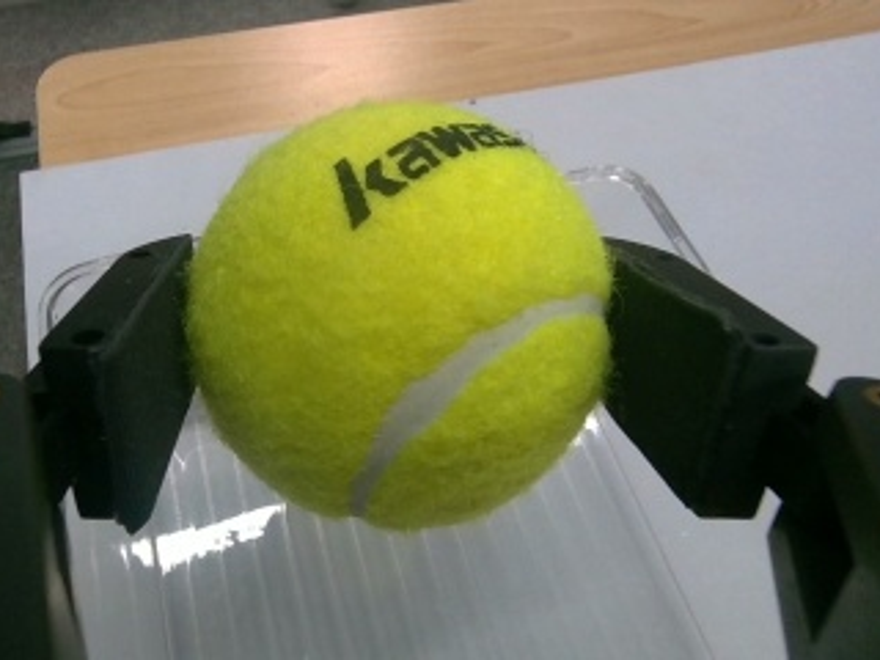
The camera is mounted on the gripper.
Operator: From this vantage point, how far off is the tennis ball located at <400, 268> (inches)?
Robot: 2.4
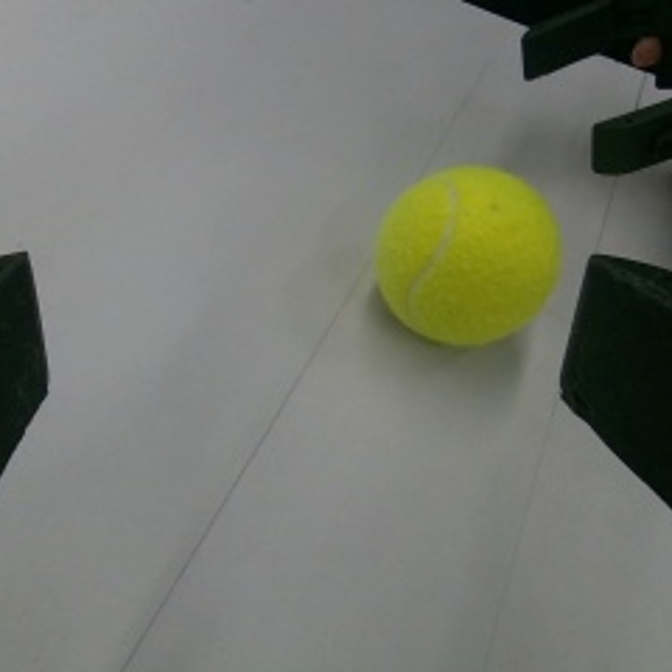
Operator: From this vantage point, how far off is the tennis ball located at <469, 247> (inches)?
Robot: 7.8
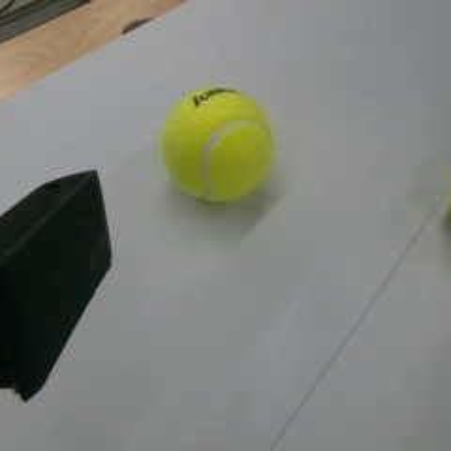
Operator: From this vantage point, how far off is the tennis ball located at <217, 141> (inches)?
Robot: 8.4
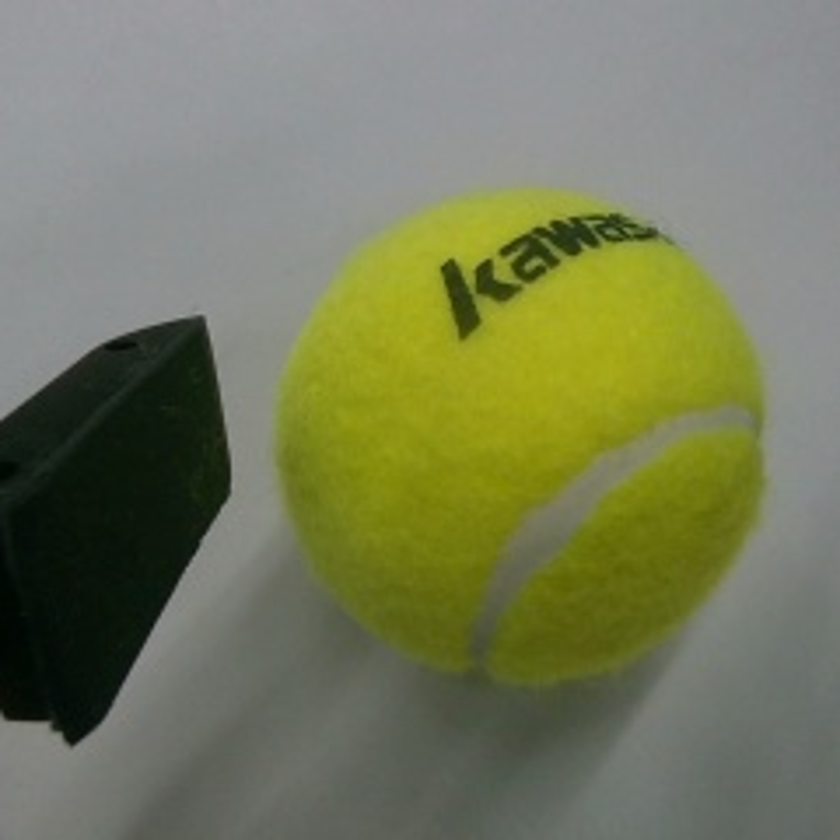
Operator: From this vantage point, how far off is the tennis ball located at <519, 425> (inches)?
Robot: 3.0
